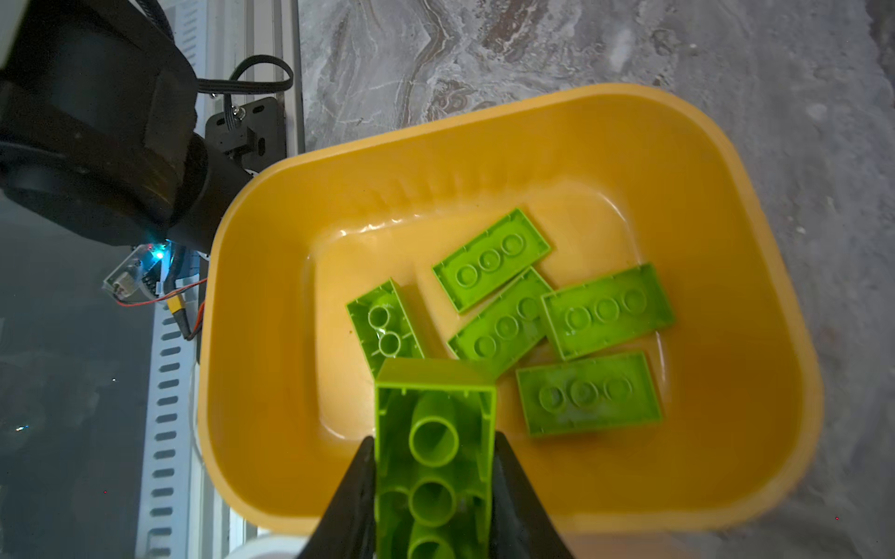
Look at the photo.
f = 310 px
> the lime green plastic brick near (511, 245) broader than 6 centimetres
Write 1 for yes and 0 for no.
0
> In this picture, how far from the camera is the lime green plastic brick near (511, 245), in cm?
It's about 18.9 centimetres away.
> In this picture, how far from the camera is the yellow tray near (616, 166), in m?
About 0.171 metres.
